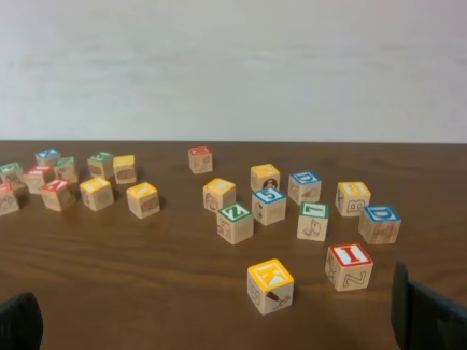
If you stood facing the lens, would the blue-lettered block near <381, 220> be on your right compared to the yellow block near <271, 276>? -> No
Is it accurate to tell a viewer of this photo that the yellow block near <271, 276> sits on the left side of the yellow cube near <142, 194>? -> No
